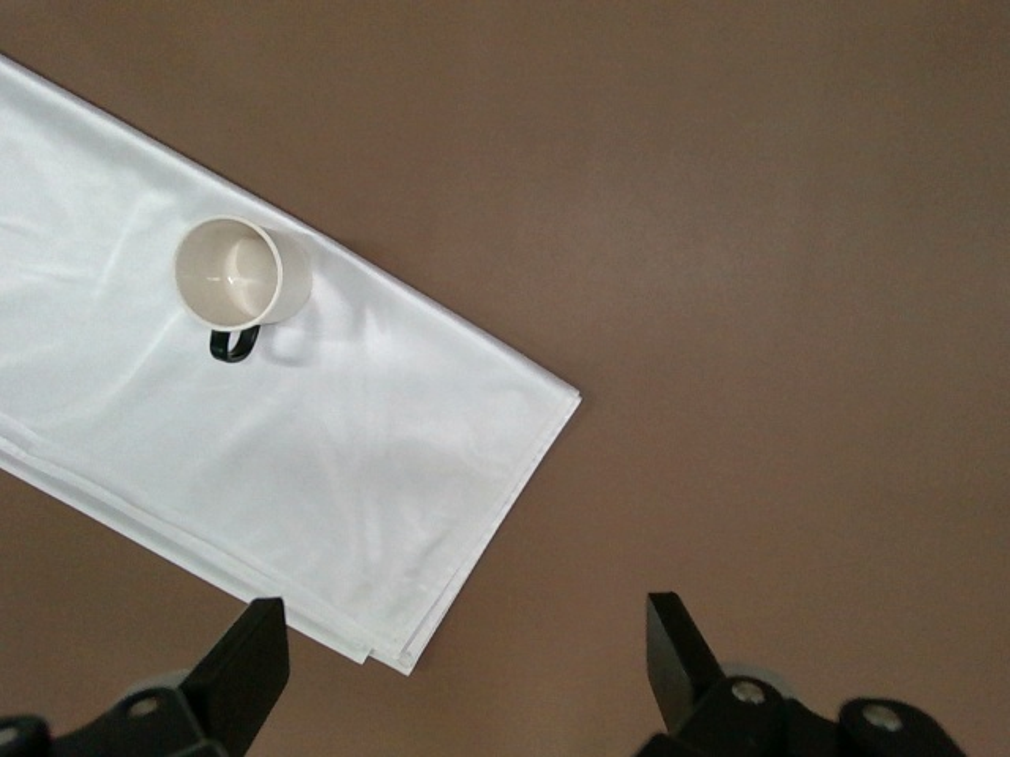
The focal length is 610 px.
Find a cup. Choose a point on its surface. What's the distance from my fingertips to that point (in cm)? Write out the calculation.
Where the fingertips would meet: pixel (468, 603), depth ~ 16.4 cm
Cup: pixel (243, 275), depth ~ 57.8 cm
Ahead = object depth - fingertip depth = 57.8 - 16.4 = 41.4 cm
Right of the fingertips ~ -24.1 cm
Down from the fingertips ~ -16.0 cm
Straight-line distance = sqrt(ahead**2 + right**2 + down**2) = sqrt(41.4**2 + (-24.1)**2 + (-16.0)**2) = 50.5 cm
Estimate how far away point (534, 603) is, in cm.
61.0
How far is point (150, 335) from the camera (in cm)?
58.7
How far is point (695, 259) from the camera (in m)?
0.56
